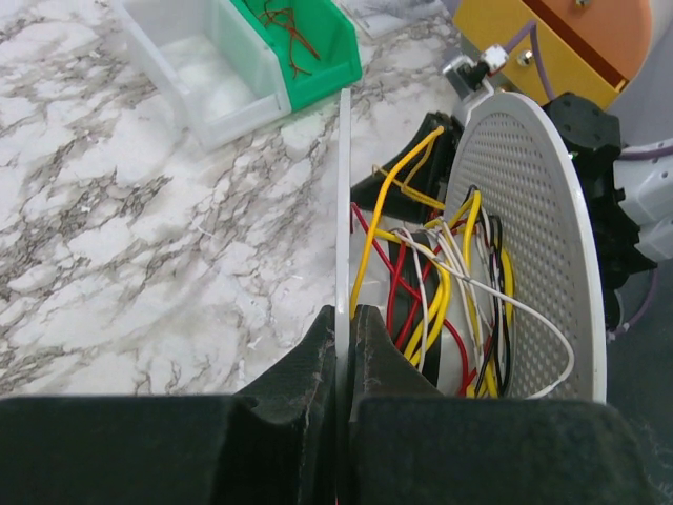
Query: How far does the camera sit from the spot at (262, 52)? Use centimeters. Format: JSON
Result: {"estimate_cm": 53.1}
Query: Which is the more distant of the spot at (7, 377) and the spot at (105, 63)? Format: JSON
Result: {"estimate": "spot at (105, 63)"}
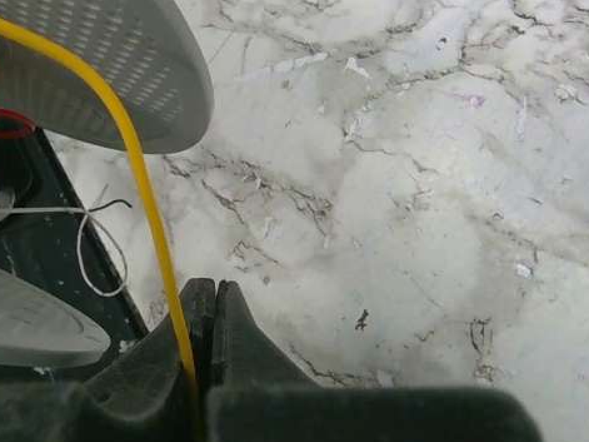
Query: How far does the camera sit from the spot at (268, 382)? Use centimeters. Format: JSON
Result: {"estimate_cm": 7.9}
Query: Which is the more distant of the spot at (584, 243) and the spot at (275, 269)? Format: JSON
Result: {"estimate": "spot at (275, 269)"}
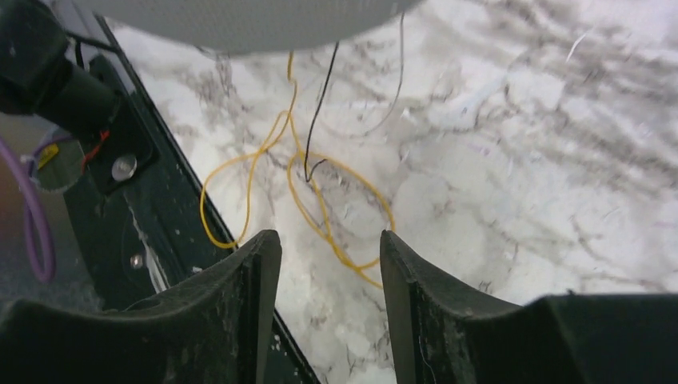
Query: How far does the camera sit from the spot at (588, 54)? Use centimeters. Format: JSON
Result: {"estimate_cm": 25.7}
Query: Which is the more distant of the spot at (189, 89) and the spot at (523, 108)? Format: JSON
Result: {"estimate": "spot at (189, 89)"}
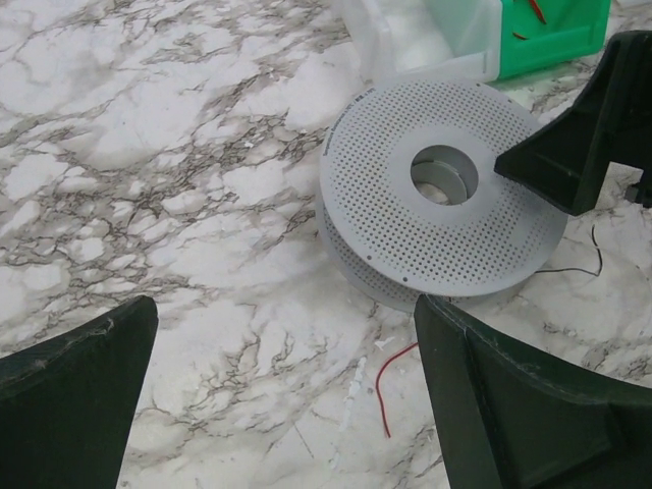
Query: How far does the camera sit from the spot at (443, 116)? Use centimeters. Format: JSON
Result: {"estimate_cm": 37.2}
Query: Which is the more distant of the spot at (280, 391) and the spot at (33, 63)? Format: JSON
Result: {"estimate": "spot at (33, 63)"}
